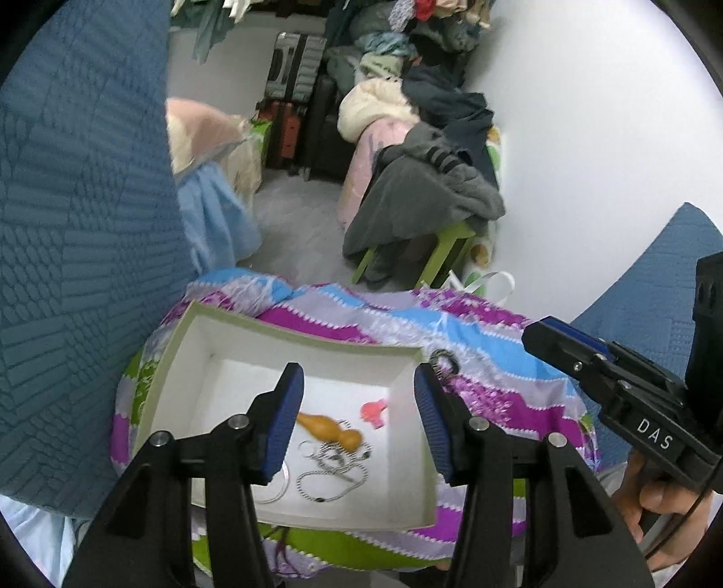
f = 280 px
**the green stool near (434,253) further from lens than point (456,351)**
Yes

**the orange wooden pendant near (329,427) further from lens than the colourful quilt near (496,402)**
No

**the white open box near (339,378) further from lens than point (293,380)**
Yes

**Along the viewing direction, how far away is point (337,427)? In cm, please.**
28.5 cm

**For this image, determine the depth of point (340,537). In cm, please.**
21.2 cm

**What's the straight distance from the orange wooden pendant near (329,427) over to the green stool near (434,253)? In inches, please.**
24.3 in

